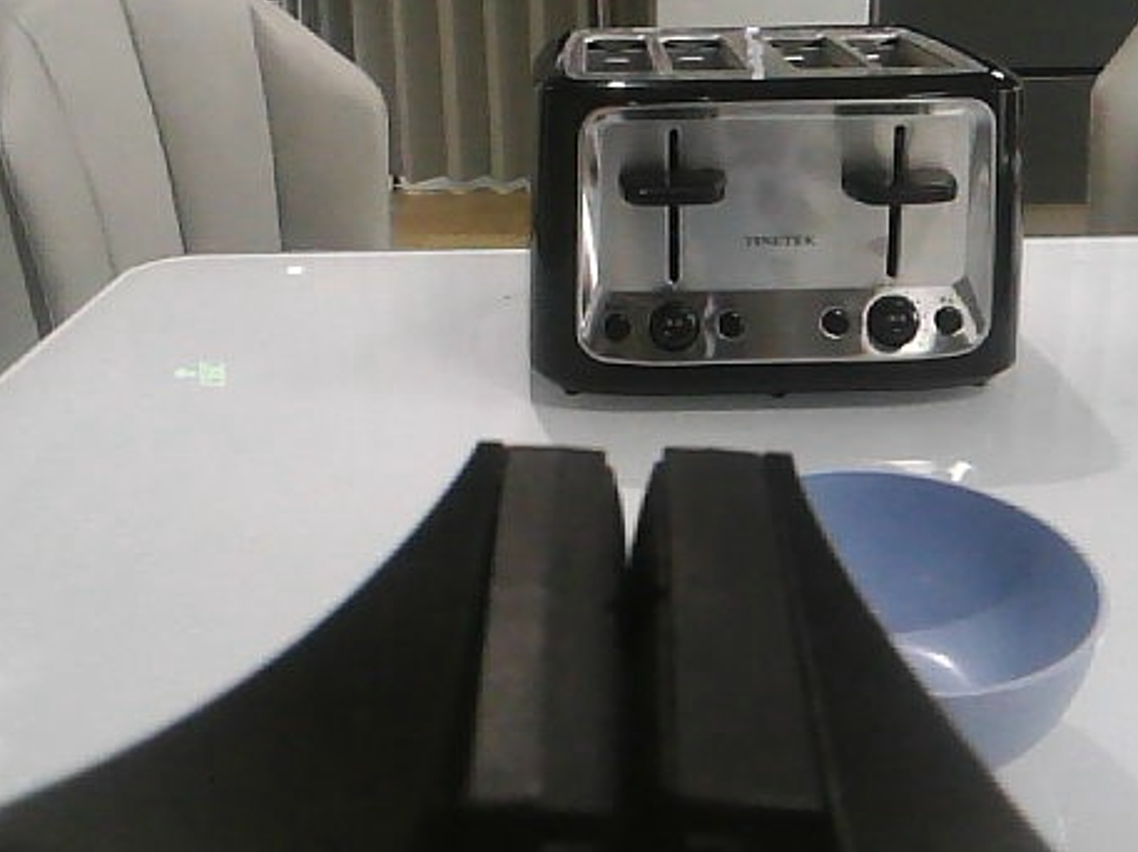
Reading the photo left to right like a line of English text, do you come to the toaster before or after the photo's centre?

after

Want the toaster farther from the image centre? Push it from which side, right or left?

left

